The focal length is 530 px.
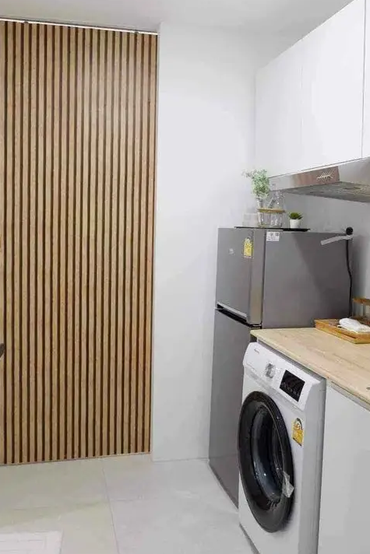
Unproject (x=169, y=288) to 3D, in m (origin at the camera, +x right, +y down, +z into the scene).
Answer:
(-0.09, 0.07, 3.18)

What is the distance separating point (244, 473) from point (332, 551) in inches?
27.5

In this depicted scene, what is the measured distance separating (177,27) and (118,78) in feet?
1.50

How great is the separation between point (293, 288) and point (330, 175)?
2.28ft

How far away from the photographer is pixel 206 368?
3.29 meters

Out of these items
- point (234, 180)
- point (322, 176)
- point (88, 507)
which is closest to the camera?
point (322, 176)

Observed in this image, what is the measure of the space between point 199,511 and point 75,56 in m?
2.61

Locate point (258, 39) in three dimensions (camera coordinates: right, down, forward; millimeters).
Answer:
(449, -1460, 3183)

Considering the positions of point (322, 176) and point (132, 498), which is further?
point (132, 498)

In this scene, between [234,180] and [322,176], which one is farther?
[234,180]

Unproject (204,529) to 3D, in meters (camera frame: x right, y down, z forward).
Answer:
(0.09, 1.21, 2.58)

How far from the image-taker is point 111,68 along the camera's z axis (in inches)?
121

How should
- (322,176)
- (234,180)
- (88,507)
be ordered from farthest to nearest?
(234,180) → (88,507) → (322,176)

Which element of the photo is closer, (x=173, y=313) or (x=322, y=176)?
(x=322, y=176)

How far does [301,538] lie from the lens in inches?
77.6

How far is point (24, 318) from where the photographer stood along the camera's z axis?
3.10m

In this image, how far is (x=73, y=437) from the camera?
3244mm

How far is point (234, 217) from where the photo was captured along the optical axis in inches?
128

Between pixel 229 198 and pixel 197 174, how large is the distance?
248mm

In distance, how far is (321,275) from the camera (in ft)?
9.05

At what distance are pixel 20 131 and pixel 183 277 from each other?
1.28 m

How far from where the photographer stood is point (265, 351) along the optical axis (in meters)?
2.38

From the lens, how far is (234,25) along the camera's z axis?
3.05 meters
